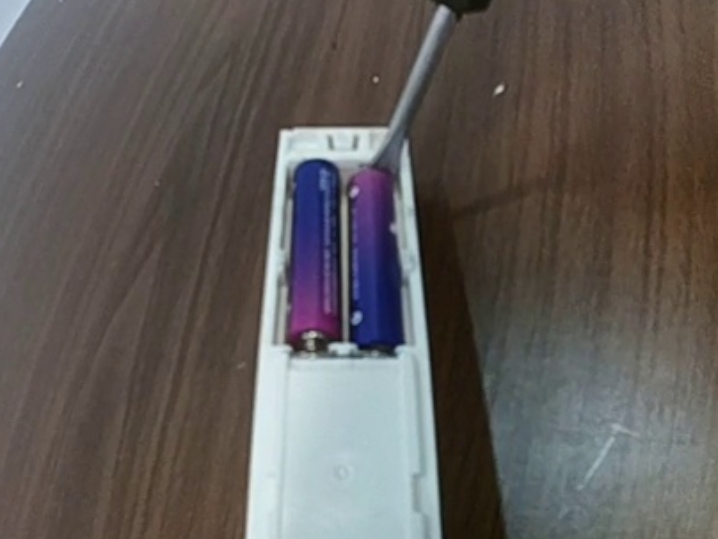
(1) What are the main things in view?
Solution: White device, two batteries, metal tool, wooden surface
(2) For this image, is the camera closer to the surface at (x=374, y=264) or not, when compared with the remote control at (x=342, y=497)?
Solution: Nope.
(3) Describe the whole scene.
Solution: A white device with an open compartment lies on a dark brown wood-grain surface. Two purple and blue batteries sit side by side in the compartment. The tip of a metal tool with a dark handle reaches in at the top of the right one.
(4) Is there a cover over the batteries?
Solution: No, the batteries are uncovered.
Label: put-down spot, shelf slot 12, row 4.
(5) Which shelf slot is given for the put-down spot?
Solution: The put-down spot is shelf slot 12.
